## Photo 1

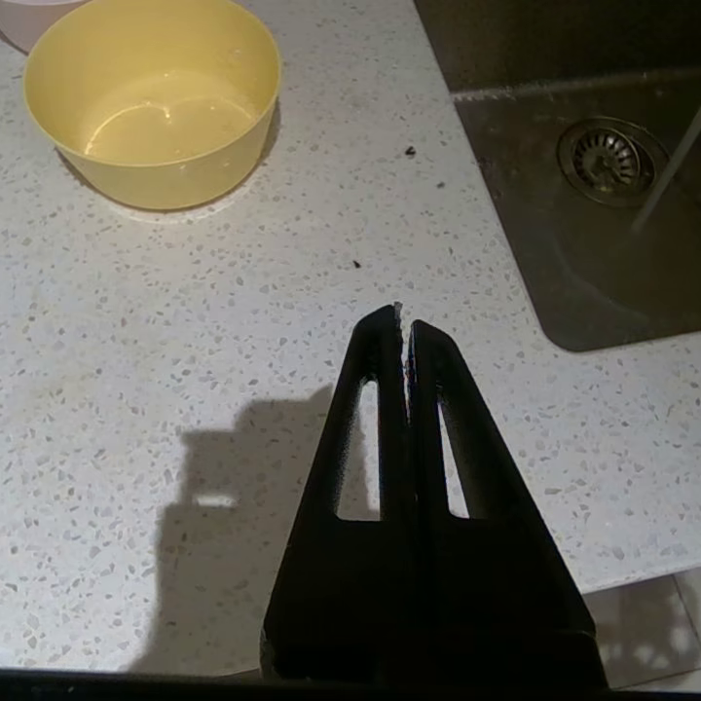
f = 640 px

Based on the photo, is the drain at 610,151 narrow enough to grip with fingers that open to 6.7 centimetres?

no

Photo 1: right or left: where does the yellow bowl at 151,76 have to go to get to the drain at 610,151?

right

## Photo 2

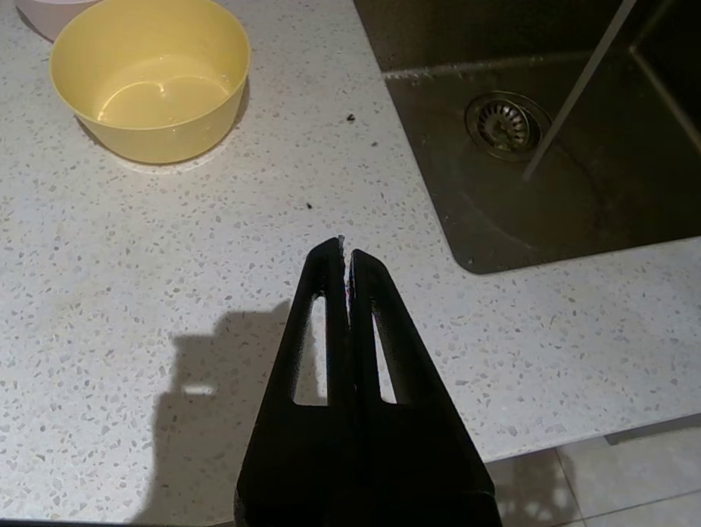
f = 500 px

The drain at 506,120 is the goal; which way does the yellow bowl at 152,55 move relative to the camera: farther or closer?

farther

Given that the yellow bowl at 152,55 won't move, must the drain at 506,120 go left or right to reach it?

left

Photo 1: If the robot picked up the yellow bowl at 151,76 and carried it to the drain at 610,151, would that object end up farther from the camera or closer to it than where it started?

farther

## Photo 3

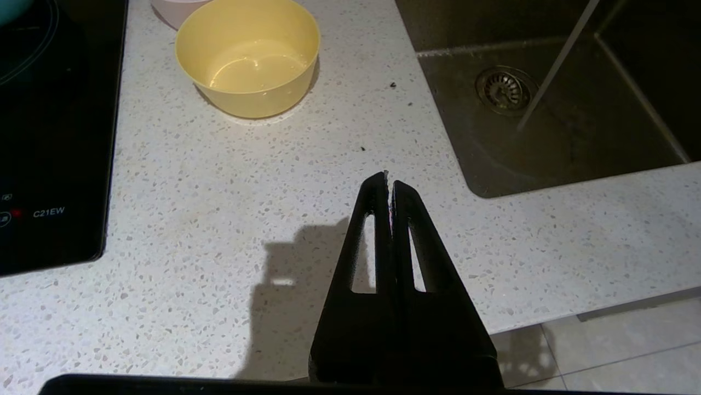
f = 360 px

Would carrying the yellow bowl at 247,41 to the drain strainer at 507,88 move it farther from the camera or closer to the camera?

farther

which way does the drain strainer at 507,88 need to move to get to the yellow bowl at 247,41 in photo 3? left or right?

left

